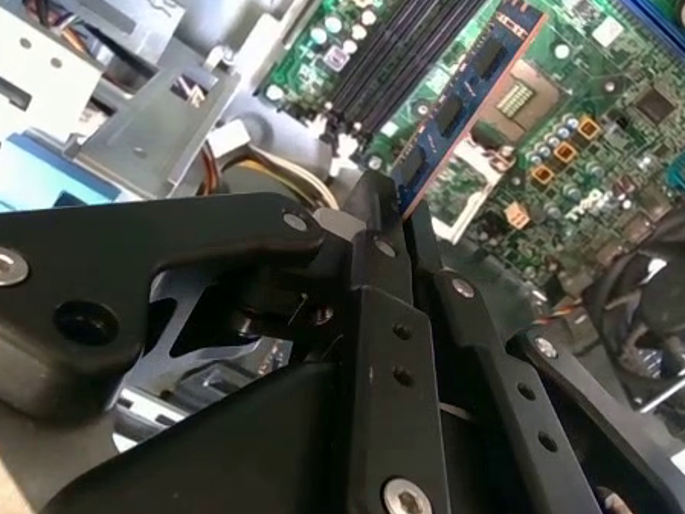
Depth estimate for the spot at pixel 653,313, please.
298mm
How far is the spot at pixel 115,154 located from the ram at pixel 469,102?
141mm
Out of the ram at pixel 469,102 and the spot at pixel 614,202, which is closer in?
The ram at pixel 469,102
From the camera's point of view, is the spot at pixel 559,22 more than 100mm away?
Yep
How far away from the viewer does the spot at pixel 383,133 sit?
351mm
